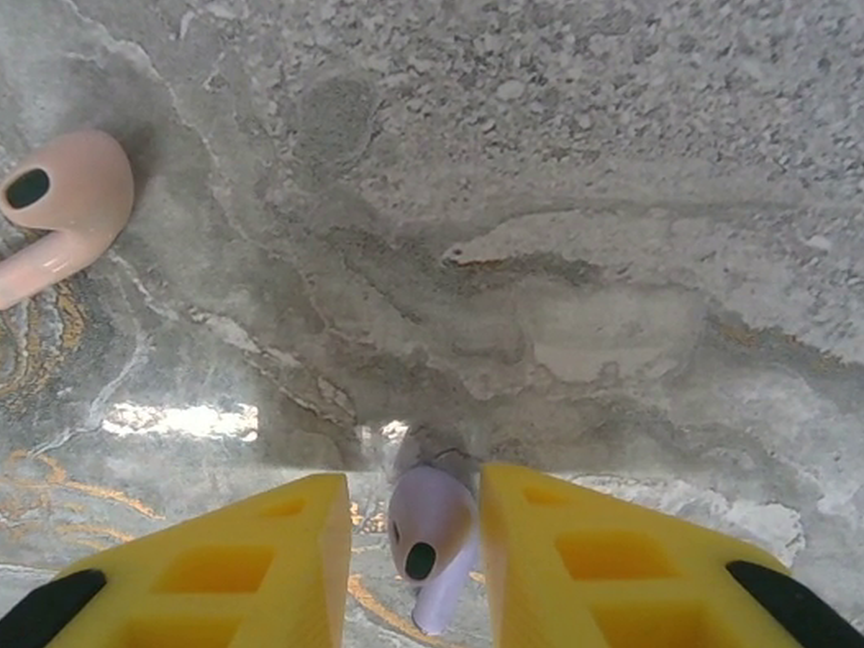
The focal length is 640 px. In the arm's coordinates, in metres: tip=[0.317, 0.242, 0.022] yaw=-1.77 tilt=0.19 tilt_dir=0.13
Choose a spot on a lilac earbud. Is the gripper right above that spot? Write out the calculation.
Lilac earbud: pixel (430, 527)
Spot straight below the gripper: (414, 499)
Gap right in the image ≈ 0.002 m
Gap up in the image ≈ -0.002 m
Image right, in the arm's axes = (cos(yaw), sin(yaw)) = (cos(-1.77), sin(-1.77)) = (-0.198, -0.980)
Image up, in the arm's axes = (-sin(yaw), cos(yaw)) = (0.980, -0.198)
Move = gap right · image right + gap up · image up = 0.002 · (-0.198, -0.980) + (-0.002) · (0.980, -0.198) = (-0.002, -0.002) m
Goal = tip + move = (0.317, 0.242) + (-0.002, -0.002) = (0.315, 0.240) m
Distance to move = √((-0.002)² + (-0.002)²) = 0.003 m
Lined up (within 0.02 m)? 0.003 < 0.02, so yes
